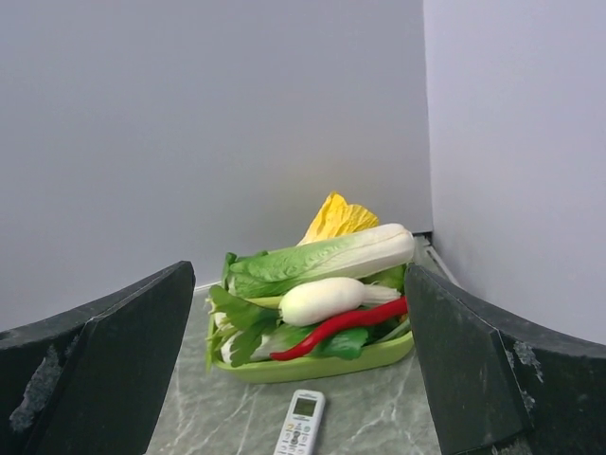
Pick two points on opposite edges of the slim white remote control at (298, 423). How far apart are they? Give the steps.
Actual size ≈ 4.9 cm
Opposite edges: (285, 420), (318, 429)
Size in the image = √((318 - 285)² + (429 - 420)²) = 34 px
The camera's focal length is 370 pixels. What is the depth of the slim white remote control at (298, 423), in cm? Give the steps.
Distance from the camera = focal length × actual size / size in the image = 370 × 4.9 / 34 = 53.3 cm
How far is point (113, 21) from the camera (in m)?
0.571
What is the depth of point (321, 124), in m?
0.703
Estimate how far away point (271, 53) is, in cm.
62.7
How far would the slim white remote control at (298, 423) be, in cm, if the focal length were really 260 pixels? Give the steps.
Distance from the camera = focal length × actual size / size in the image = 260 × 4.9 / 34 = 37.5 cm
